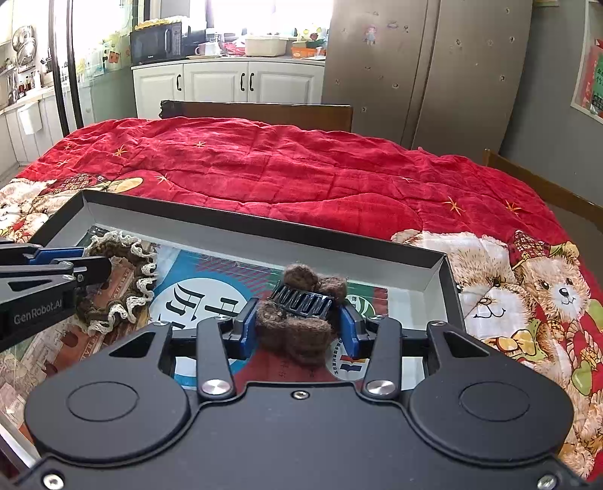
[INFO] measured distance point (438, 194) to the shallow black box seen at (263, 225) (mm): 230
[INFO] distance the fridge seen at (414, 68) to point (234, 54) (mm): 1113
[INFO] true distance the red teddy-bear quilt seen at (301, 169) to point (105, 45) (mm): 2059
